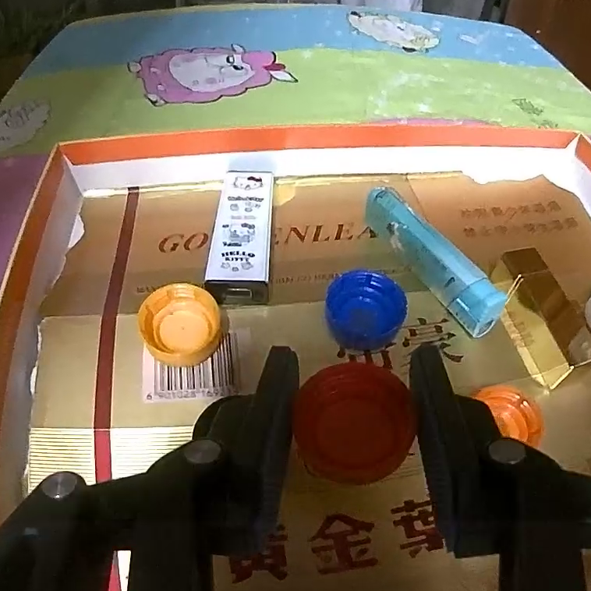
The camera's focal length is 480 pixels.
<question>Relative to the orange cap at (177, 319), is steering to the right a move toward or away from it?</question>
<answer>Away from.</answer>
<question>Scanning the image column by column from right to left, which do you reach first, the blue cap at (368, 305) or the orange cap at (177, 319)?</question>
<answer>The blue cap.</answer>
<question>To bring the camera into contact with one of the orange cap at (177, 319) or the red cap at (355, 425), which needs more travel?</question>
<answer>The orange cap.</answer>
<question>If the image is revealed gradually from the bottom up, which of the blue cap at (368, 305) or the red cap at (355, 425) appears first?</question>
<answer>The red cap.</answer>
